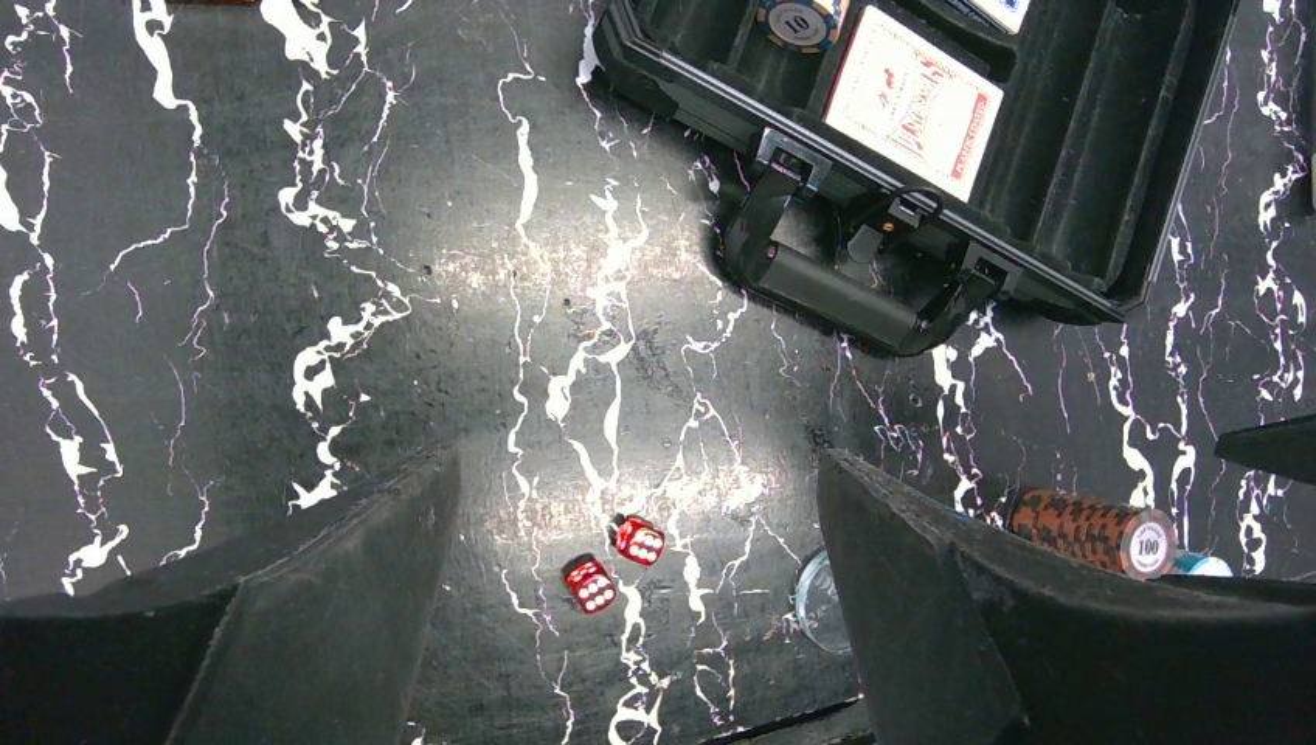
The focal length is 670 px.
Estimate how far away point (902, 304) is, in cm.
34.6
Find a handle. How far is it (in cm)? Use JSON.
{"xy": [770, 267], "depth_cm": 32.4}
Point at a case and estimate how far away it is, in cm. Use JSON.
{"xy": [1104, 70], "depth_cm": 39.6}
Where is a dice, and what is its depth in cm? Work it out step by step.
Pixel: (637, 539)
Edges: (616, 529), (662, 552)
Size in pixels = √((662 − 616)² + (552 − 529)²) = 51 px
Actual size ≈ 2.5 cm
Depth = focal length × actual size ÷ size in pixels = 670 × 2.5 ÷ 51 = 32.8 cm
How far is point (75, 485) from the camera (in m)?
0.260
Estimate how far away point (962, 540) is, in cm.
8.9
